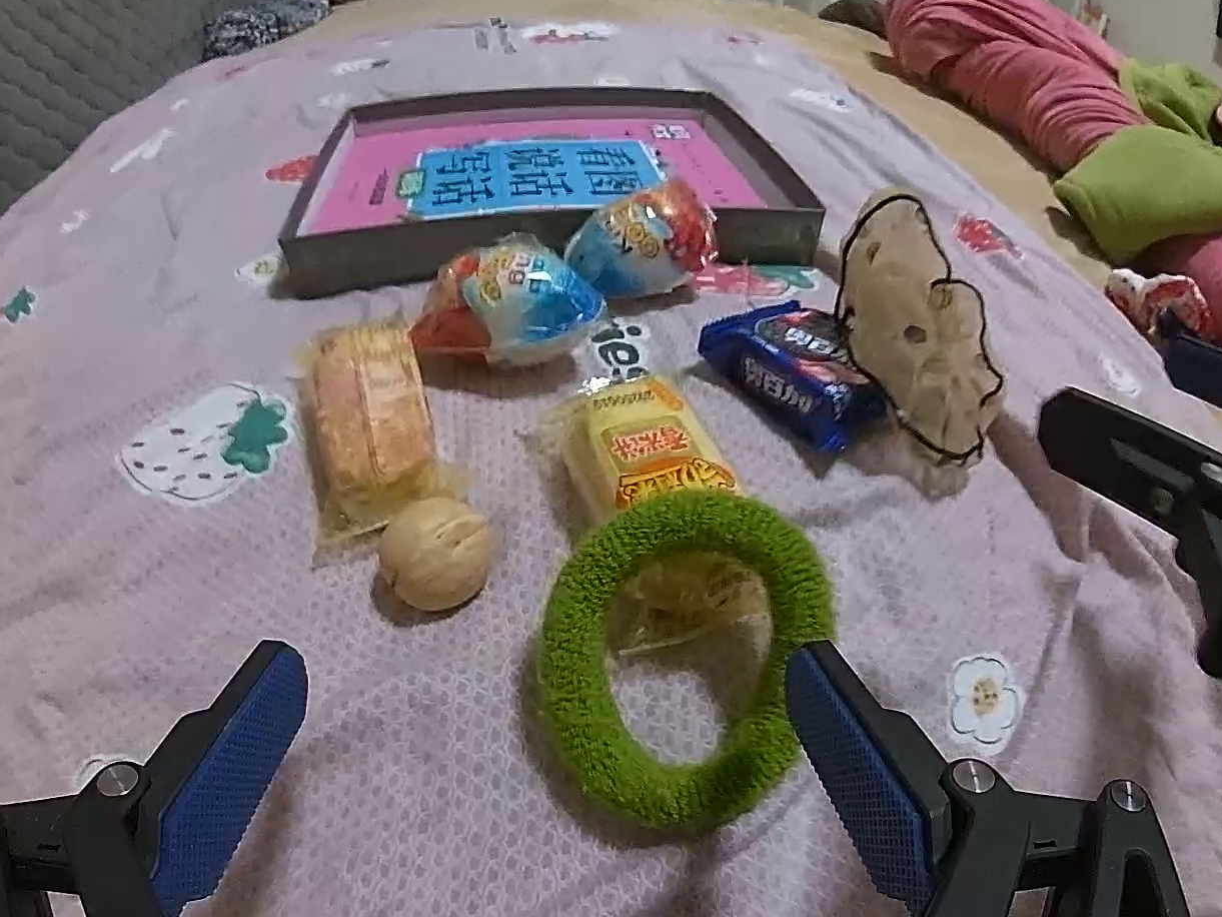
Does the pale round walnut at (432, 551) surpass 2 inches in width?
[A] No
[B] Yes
A
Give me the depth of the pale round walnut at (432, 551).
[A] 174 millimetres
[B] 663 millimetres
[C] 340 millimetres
A
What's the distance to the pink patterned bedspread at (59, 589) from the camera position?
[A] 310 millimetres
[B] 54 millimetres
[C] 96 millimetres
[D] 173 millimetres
D
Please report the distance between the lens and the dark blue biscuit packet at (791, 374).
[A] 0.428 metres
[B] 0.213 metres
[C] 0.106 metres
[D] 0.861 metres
B
